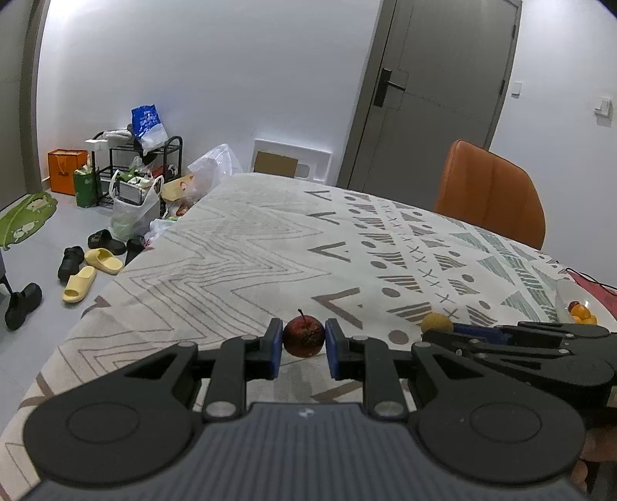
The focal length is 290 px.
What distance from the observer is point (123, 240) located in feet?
4.584

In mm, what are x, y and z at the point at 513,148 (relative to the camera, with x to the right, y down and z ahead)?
(1179, -620, 1224)

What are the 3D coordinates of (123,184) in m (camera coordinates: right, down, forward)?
(-1.011, -0.405, 1.323)

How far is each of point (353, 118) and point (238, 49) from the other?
2.575 feet

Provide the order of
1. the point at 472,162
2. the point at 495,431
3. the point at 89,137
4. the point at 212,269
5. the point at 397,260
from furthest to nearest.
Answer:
the point at 89,137 > the point at 472,162 > the point at 397,260 > the point at 212,269 > the point at 495,431

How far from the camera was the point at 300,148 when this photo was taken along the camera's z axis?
61.92 inches

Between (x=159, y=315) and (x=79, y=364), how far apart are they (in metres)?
0.071

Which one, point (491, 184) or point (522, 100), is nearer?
point (491, 184)

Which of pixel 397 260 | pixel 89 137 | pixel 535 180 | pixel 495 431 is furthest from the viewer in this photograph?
pixel 89 137

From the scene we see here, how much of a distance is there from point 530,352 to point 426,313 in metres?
0.125

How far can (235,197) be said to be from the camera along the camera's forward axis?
371mm

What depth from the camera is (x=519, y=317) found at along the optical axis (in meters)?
0.266

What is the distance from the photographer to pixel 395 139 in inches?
60.01

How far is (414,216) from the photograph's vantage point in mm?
457

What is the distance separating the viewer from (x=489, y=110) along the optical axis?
1344 mm

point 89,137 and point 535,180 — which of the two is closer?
point 535,180

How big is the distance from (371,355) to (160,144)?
1763 millimetres

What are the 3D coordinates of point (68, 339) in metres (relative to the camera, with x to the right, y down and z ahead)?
(-0.161, 0.056, 0.139)

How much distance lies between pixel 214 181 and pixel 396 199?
1094 mm

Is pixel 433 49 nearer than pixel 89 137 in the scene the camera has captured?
Yes

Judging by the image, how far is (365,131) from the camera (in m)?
1.519

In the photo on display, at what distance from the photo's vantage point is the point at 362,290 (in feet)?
0.817

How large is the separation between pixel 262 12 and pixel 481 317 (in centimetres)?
174.5
